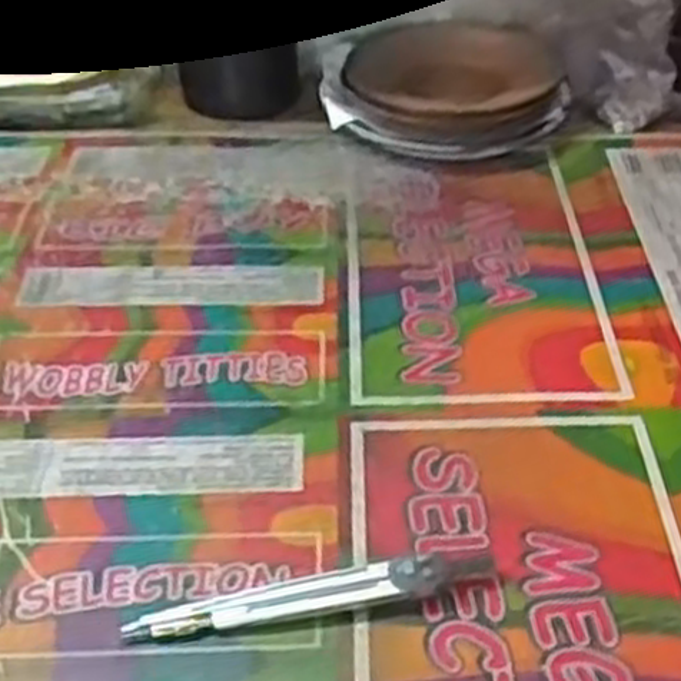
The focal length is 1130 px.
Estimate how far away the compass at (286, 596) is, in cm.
34.7
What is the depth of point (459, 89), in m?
0.593
